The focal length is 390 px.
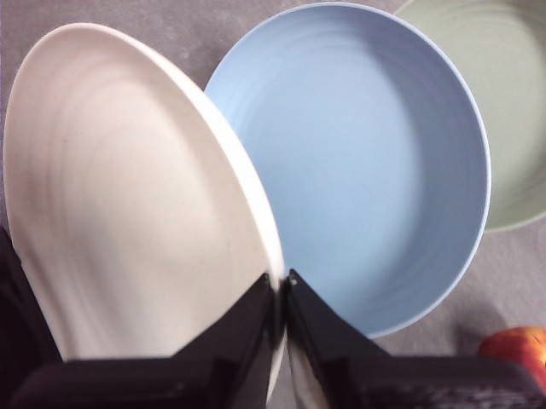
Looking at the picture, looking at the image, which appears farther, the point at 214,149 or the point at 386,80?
the point at 386,80

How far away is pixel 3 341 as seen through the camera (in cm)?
23.6

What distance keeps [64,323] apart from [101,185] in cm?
9.9

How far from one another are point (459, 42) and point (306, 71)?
145 mm

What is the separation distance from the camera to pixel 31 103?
0.606ft

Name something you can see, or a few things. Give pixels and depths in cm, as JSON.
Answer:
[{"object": "yellow plate", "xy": [129, 196], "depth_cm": 17.8}]

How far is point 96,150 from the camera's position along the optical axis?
0.595 feet

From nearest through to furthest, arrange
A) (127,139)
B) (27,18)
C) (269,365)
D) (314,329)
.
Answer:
1. (314,329)
2. (269,365)
3. (127,139)
4. (27,18)

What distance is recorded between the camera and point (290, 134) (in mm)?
272

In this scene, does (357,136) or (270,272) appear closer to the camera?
(270,272)

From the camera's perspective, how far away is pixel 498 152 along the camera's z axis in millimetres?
315

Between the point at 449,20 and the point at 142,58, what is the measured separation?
265 millimetres

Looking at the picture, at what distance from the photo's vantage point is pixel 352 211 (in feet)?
0.820

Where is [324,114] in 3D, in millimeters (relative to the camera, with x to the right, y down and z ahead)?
(29, -60, 254)

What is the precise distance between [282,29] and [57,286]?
206 mm

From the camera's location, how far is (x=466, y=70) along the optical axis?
31.5 cm

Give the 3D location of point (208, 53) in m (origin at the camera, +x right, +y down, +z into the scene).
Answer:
(-0.071, -0.152, 0.388)

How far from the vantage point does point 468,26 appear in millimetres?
303
